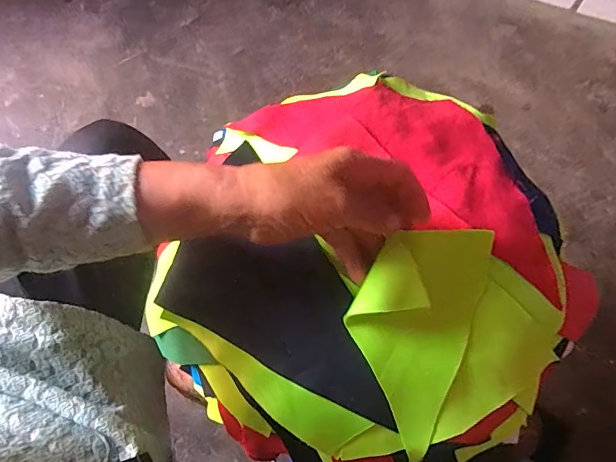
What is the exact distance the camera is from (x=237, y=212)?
0.27 m

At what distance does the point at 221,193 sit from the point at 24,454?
0.24 metres

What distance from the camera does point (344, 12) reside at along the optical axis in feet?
3.40

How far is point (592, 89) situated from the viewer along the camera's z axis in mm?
987

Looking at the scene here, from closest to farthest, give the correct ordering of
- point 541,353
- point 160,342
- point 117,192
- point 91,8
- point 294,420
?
1. point 117,192
2. point 294,420
3. point 541,353
4. point 160,342
5. point 91,8

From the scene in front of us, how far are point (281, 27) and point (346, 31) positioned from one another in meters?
0.14

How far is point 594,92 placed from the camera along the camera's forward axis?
3.232 feet

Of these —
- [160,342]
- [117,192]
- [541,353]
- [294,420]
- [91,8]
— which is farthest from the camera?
[91,8]

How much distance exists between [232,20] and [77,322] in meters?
0.83

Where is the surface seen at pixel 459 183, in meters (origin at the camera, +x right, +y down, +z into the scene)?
(0.125, -0.038, 0.381)

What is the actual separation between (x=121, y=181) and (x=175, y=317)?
140 millimetres

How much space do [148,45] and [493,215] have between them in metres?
0.90

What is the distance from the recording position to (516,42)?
101.8 centimetres

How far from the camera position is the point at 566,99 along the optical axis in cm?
98.2

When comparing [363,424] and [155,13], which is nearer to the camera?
[363,424]

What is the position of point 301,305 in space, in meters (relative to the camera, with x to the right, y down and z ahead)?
(-0.006, 0.059, 0.346)

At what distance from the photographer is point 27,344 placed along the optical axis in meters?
0.38

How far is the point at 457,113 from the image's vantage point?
0.44 m

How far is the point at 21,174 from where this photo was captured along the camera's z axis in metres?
0.27

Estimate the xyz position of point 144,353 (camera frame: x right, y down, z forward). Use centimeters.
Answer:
(-17.6, 13.3, 46.3)

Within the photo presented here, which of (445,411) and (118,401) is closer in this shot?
(445,411)

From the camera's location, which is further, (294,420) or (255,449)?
(255,449)

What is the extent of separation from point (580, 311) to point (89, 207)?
15.39 inches
